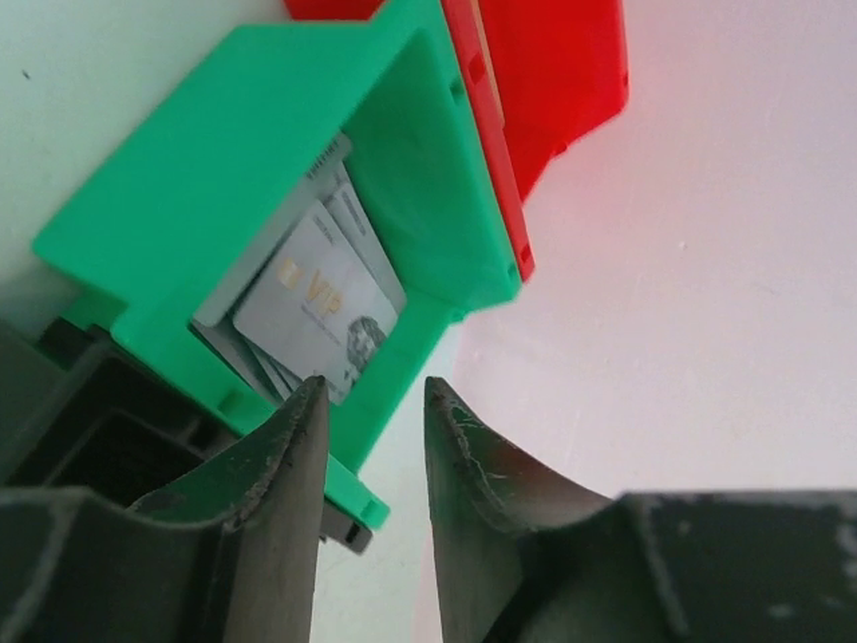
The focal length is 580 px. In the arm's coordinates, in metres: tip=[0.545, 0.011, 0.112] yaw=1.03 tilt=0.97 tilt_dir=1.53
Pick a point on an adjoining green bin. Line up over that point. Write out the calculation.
Adjoining green bin: at (296, 81)
Going straight down, the gripper lands at: (214, 323)
Offset right in the image ~ 0.017 m
Offset up in the image ~ 0.072 m
Image right, in the arm's axes = (cos(yaw), sin(yaw)) = (cos(1.03), sin(1.03)) = (0.515, 0.857)
Image up, in the arm's axes = (-sin(yaw), cos(yaw)) = (-0.857, 0.515)
Move = offset right * image right + offset up * image up = 0.017 * (0.515, 0.857) + 0.072 * (-0.857, 0.515) = (-0.053, 0.052) m
Goal = tip + move = (0.545, 0.011) + (-0.053, 0.052) = (0.492, 0.063) m
Length of the move = sqrt((-0.053)**2 + 0.052**2) = 0.074 m
Lined up before the move (within 0.02 m)? 0.074 >= 0.02, so no
